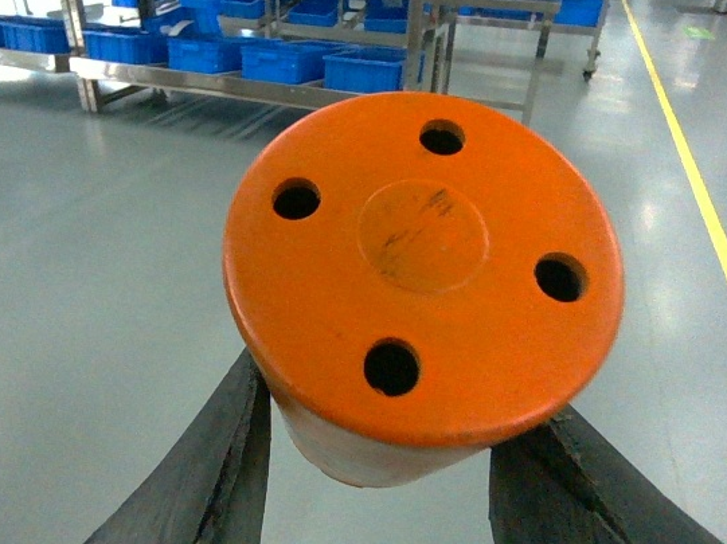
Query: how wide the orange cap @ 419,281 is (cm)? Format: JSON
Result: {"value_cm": 4.8}
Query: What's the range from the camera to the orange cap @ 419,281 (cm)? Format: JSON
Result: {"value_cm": 6.2}
